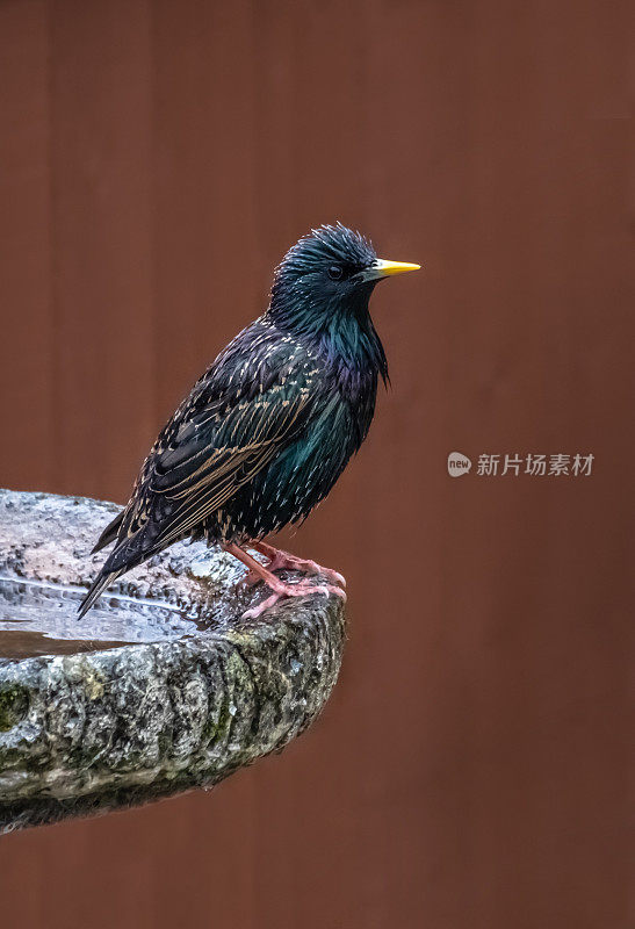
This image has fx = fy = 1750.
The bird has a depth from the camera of 699 millimetres.
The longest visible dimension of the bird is 190 millimetres.
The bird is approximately 68 millimetres in width.
